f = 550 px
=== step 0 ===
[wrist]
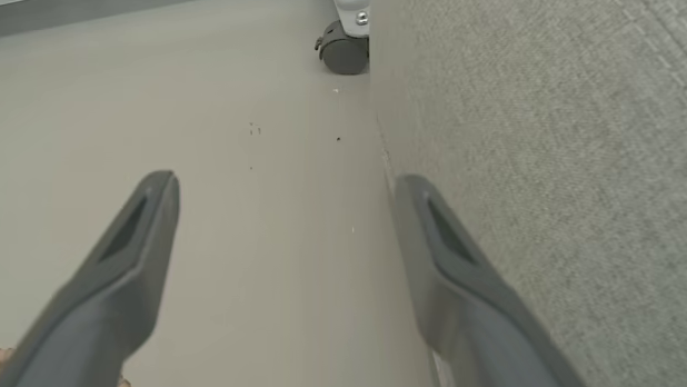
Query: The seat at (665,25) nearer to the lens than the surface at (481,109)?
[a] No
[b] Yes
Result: [b] Yes
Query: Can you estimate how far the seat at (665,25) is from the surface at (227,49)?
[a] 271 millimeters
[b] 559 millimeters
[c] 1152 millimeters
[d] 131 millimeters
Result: [b] 559 millimeters
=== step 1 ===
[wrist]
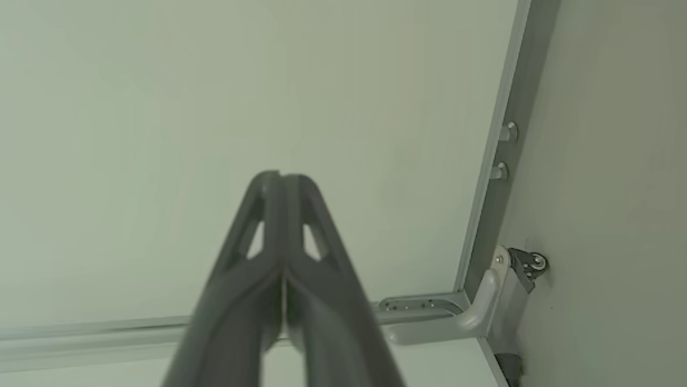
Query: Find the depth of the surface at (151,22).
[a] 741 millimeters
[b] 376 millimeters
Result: [a] 741 millimeters
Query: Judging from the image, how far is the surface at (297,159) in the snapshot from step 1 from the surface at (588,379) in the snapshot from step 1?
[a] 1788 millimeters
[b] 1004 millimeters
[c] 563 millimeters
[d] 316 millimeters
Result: [c] 563 millimeters
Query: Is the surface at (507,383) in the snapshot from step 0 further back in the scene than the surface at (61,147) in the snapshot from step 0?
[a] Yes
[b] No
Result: [b] No
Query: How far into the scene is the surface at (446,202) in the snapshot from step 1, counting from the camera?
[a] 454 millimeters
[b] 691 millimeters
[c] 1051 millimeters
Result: [c] 1051 millimeters
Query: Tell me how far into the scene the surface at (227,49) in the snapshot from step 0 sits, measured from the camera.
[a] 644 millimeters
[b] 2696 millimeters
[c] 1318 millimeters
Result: [a] 644 millimeters
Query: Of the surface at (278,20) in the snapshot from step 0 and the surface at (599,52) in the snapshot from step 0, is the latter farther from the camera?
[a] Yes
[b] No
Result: [b] No
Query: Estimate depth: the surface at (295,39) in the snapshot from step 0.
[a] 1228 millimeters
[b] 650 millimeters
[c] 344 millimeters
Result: [b] 650 millimeters
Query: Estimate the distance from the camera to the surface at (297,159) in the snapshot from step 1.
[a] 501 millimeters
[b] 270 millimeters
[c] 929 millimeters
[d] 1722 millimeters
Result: [c] 929 millimeters
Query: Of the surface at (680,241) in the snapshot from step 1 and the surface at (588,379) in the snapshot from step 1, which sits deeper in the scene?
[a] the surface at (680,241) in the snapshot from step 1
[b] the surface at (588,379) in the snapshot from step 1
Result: [b] the surface at (588,379) in the snapshot from step 1
